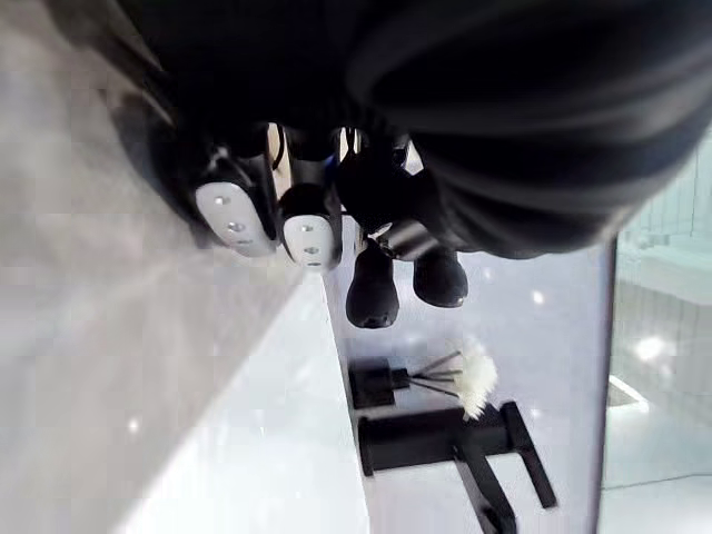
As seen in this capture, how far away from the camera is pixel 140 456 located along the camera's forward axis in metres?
0.07

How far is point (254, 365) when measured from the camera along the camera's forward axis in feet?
0.54

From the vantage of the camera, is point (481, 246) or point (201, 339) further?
point (201, 339)

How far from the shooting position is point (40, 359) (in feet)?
0.17

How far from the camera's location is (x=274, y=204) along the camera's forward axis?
0.10 metres

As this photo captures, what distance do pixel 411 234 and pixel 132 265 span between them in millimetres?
64

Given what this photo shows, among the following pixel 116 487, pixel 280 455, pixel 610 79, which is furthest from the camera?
pixel 280 455

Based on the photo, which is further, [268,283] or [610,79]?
[268,283]

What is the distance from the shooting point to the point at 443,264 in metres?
0.10

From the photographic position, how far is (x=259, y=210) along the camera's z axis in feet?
0.30

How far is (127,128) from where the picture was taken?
0.212ft

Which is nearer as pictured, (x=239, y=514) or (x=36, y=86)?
(x=36, y=86)

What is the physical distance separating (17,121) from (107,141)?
0.68 inches

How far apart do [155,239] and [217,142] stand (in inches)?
1.14

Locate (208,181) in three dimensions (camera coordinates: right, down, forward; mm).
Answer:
(-36, -22, 76)

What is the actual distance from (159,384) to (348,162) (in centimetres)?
7.6

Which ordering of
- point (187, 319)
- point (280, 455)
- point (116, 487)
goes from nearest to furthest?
point (116, 487), point (187, 319), point (280, 455)

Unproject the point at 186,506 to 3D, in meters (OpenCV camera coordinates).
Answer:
(-0.052, 0.065, 0.095)

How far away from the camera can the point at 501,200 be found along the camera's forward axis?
0.188ft

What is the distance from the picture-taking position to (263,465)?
11.7cm

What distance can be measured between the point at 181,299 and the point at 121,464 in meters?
0.04

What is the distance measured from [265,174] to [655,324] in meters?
0.44

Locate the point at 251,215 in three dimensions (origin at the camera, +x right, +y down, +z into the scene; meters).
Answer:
(-0.032, -0.017, 0.092)
